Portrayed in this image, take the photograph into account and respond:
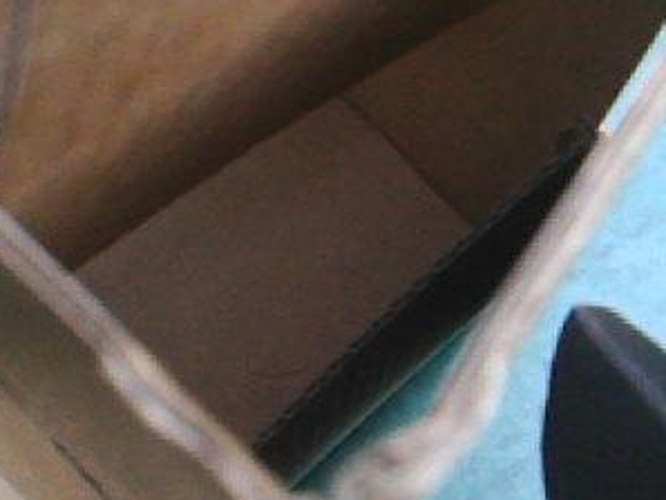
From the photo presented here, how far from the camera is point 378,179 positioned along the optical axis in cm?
26.2

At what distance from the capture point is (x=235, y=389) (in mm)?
250

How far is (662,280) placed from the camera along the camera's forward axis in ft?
0.82

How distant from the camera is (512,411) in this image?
0.734 feet

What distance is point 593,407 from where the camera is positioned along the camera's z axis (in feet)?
0.37

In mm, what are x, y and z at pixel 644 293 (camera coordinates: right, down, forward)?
(66, 9, 248)

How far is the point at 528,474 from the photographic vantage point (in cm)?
22.1

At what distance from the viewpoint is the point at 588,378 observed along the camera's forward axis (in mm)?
115

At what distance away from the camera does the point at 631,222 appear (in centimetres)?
25.1

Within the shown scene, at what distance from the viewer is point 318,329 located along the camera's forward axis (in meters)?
0.25
